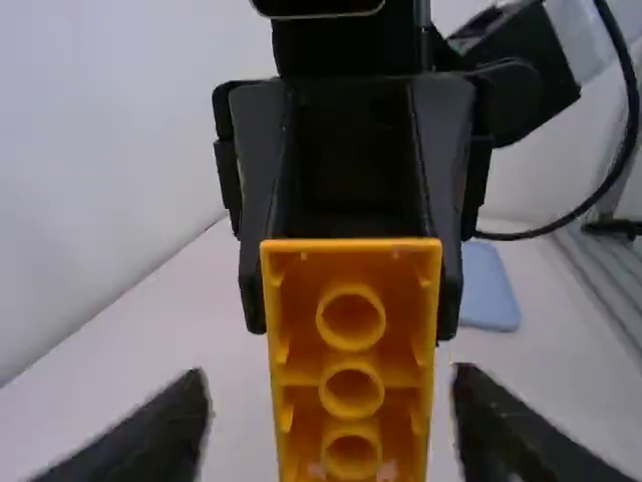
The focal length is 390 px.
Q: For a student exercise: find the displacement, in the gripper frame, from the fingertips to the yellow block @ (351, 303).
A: right: 0.4cm, up: 2.9cm and back: 0.6cm
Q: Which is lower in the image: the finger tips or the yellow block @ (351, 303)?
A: the finger tips
